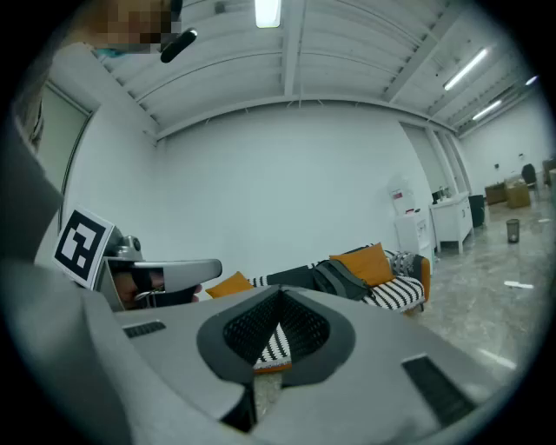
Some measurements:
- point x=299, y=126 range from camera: 1.49 m.
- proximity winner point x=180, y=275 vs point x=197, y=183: Point x=180, y=275.
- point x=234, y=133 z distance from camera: 1.47 m.
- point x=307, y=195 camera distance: 1.39 m.
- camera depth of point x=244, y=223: 1.35 m.
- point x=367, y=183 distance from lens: 1.41 m.
